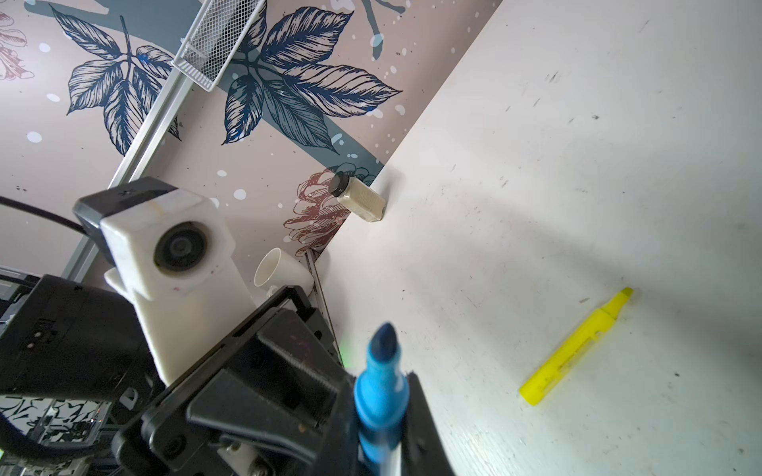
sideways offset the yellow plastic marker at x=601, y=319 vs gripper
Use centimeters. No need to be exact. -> 18 centimeters to the right to line up with the yellow plastic marker at x=601, y=319.
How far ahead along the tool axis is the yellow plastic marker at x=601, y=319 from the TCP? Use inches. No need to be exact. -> It's 4 inches.
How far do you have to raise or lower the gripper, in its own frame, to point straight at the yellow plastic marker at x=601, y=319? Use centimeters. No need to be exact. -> In the gripper frame, the vertical correction needed to align with the yellow plastic marker at x=601, y=319 is 6 centimeters down.
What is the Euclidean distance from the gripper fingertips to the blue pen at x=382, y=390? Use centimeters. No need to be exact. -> The gap is 3 centimeters.
